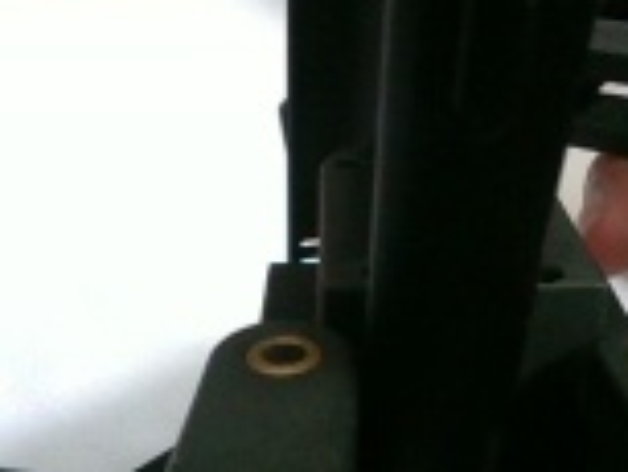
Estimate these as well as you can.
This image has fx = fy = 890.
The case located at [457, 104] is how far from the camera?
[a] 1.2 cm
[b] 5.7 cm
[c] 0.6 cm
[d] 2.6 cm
b
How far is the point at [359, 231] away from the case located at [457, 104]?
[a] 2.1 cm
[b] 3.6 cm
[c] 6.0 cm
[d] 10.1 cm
b
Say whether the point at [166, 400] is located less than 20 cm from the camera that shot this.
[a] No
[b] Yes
a
